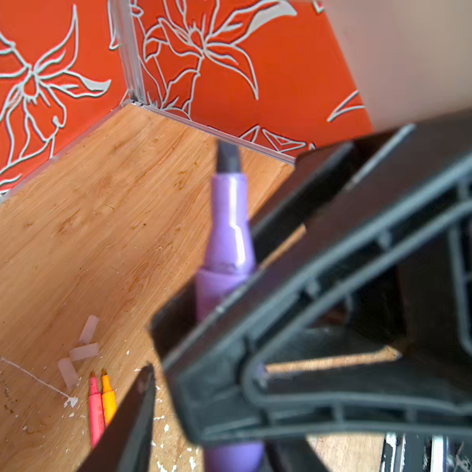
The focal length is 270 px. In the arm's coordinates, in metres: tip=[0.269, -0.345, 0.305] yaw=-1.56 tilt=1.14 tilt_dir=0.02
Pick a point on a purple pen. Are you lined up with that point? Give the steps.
Purple pen: at (226, 245)
Going straight down, the gripper lands at: (201, 431)
Error right in the image ≈ 0.008 m
Error up in the image ≈ 0.014 m
Image right, in the arm's axes = (cos(yaw), sin(yaw)) = (cos(-1.56), sin(-1.56)) = (0.011, -1.000)
Image up, in the arm's axes = (-sin(yaw), cos(yaw)) = (1.000, 0.011)
Move = error right × image right + error up × image up = 0.008 × (0.011, -1.000) + 0.014 × (1.000, 0.011) = (0.014, -0.008) m
Goal = tip + move = (0.269, -0.345) + (0.014, -0.008) = (0.283, -0.353) m
Distance to move = √(0.014² + (-0.008)²) = 0.016 m
Lined up (within 0.02 m)? 0.016 < 0.02, so yes
